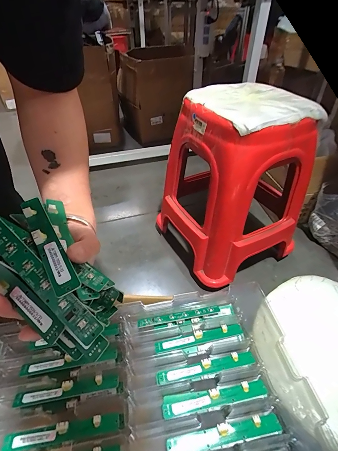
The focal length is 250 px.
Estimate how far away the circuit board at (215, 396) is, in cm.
32.8
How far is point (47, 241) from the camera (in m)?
0.216
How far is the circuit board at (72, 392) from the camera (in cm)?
34.5
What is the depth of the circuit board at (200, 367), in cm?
35.9
